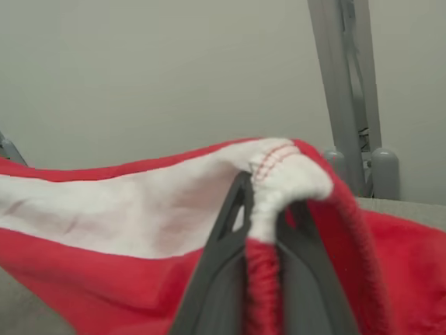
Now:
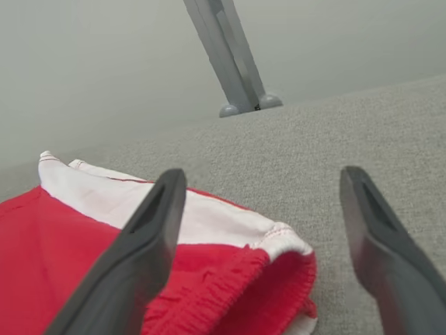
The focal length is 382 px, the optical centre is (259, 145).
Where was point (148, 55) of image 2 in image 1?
[255, 77]
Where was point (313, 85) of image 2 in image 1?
[443, 149]
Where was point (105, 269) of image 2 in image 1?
on the gripper
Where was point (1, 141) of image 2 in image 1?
[88, 128]
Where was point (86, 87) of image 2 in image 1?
[182, 96]
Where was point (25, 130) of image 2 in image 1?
[112, 124]
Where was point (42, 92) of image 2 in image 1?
[136, 92]
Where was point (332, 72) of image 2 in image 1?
out of view
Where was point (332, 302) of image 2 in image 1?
out of view
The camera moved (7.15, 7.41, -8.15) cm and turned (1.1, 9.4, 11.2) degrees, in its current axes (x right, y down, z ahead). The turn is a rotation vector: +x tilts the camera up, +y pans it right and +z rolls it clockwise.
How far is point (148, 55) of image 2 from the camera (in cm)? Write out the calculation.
In image 1: (255, 77)
Lens distortion: small
Corrected for the turn = (255, 77) rotated by (-1.1, -9.4, -11.2) degrees = (179, 92)
Parallax in y = 92 - 55 = 37 px
Pixels from centre = 92 - 145 = -53 px
Depth = (focal length · move down - pixels from centre · move ahead) / parallax = (382 · 7.41 - (-53) · (-8.15)) / 37 = (2830.62 - 431.95) / 37 = 2398.67 / 37 = 64.8 cm
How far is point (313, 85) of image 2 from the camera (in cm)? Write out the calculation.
In image 1: (443, 149)
Lens distortion: small
Corrected for the turn = (443, 149) rotated by (-1.1, -9.4, -11.2) degrees = (369, 128)
Parallax in x = 369 - 313 = 56 px
Pixels from centre = 369 - 259 = 110 px
Depth = (focal length · move right - pixels from centre · move ahead) / parallax = (382 · 7.15 - 110 · (-8.15)) / 56 = (2731.3 - (-896.5)) / 56 = 3627.8 / 56 = 64.8 cm
